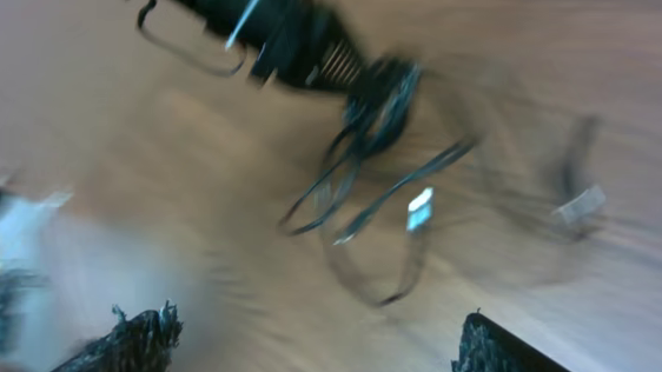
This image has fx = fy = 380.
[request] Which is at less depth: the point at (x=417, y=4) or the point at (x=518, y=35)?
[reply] Closer: the point at (x=518, y=35)
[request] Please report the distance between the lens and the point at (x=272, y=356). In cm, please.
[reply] Roughly 40.7 centimetres.
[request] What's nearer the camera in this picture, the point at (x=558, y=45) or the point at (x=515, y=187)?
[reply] The point at (x=515, y=187) is nearer the lens.
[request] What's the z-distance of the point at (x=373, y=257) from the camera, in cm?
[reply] That's 41.8 centimetres.
